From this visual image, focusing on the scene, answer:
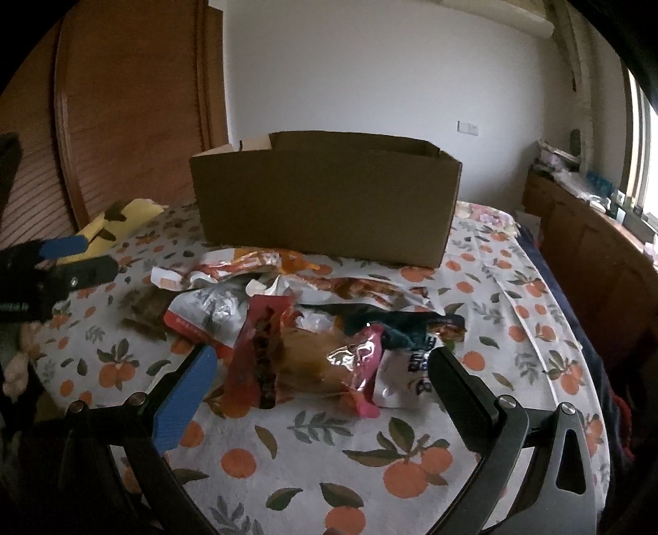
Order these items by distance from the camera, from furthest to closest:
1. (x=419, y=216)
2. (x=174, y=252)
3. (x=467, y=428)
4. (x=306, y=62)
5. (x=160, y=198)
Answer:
(x=306, y=62)
(x=160, y=198)
(x=174, y=252)
(x=419, y=216)
(x=467, y=428)

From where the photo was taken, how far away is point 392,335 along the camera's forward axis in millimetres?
172

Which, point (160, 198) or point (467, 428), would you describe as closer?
point (467, 428)

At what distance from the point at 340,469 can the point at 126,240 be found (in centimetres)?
46.7

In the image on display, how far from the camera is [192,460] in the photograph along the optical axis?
0.108 m

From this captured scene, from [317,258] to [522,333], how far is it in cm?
23.9

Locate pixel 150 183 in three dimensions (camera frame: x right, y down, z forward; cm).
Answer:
(-64.3, -33.6, 74.6)

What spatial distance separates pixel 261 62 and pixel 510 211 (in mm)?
2411

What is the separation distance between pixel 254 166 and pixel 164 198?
0.834 metres

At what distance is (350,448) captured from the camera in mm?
123

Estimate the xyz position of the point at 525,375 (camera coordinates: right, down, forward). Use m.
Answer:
(0.168, 0.085, 0.146)

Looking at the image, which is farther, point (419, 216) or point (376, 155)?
point (419, 216)

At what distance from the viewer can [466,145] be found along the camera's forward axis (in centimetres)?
151.6

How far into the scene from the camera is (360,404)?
5.57 inches

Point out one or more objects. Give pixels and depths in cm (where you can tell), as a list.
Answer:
- snack packets (304, 321)
- bed (411, 473): 10.5 cm
- cardboard box (325, 198): 25.2 cm

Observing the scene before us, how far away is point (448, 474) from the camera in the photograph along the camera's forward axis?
100mm

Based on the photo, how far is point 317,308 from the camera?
0.202 m

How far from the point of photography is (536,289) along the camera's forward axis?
0.235 metres
